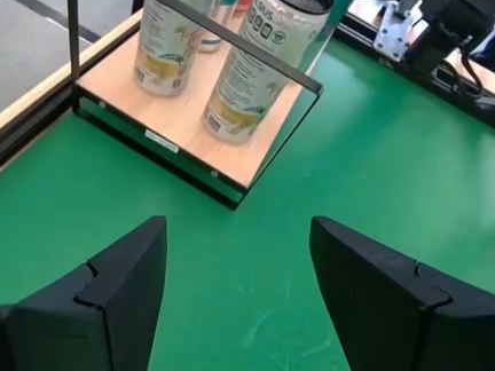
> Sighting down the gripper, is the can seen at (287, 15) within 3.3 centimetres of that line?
No.
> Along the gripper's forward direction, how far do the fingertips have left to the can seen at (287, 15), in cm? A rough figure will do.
18 centimetres.
